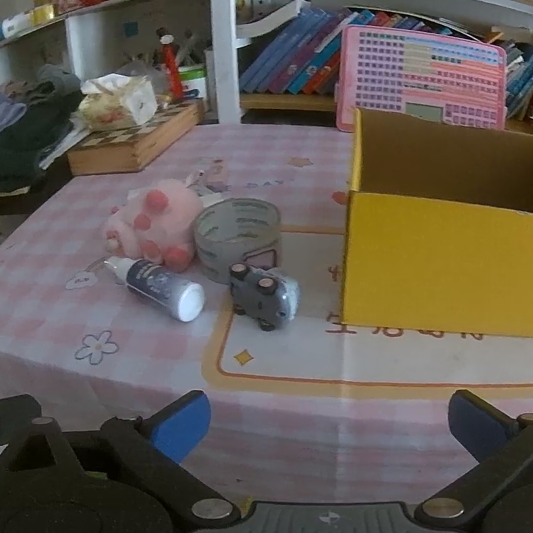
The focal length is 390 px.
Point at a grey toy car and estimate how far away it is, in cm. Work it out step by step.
Pixel: (264, 295)
Endpoints: (257, 323), (267, 269)
Span in the image = √((267 − 257)² + (323 − 269)²) = 55 px
Physical span ≈ 4.4 cm
Depth = focal length × physical span / span in the image = 390 × 4.4 / 55 = 31.2 cm
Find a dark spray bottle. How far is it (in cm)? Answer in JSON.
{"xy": [159, 285], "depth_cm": 29.7}
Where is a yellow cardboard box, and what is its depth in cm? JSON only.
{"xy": [477, 267], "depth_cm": 26.3}
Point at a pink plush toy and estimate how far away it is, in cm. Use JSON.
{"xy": [153, 222], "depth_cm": 32.8}
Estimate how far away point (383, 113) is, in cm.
38.9
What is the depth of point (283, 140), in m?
0.621
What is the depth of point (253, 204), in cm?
37.6
